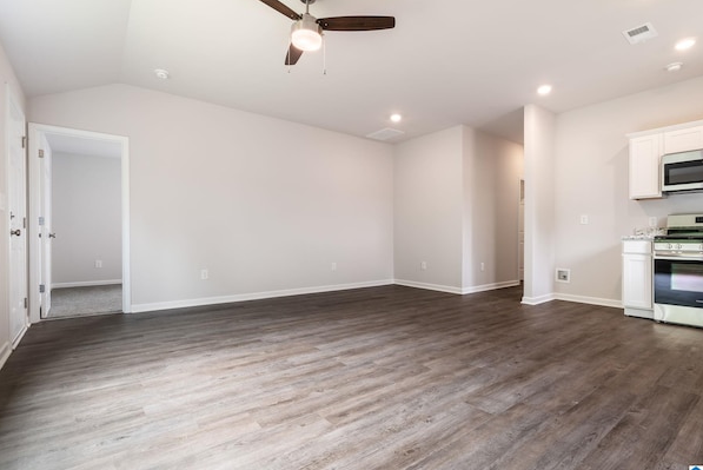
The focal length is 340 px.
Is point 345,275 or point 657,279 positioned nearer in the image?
point 657,279

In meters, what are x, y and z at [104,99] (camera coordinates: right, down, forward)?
(-2.88, -1.58, 4.01)

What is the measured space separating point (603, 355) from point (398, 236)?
412cm

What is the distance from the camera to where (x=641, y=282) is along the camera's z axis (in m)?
3.77

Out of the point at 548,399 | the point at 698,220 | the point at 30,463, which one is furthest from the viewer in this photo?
the point at 698,220

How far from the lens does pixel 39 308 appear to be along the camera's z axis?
12.5 feet

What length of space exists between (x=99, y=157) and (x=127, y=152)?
11.6 ft

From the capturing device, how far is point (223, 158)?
15.5ft

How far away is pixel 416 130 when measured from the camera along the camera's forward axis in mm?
5707

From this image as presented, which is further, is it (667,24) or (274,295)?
(274,295)

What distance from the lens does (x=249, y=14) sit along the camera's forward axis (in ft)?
8.96

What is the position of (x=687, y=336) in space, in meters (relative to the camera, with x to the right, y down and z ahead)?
(3.12, 0.94, 3.13)

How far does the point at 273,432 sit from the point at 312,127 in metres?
4.79

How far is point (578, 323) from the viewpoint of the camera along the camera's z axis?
357 centimetres

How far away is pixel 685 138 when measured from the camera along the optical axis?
3.60m

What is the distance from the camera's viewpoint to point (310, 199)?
18.2 ft

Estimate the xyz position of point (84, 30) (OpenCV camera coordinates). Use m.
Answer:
(-2.17, -1.67, 2.79)

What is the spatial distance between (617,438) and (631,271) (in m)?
3.09

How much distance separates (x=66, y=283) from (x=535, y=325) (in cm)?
779

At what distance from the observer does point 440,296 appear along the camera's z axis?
205 inches

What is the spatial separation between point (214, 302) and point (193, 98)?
2.70 metres

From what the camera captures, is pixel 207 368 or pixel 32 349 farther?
pixel 32 349

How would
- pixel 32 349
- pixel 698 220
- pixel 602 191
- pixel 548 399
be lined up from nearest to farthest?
pixel 548 399 < pixel 32 349 < pixel 698 220 < pixel 602 191
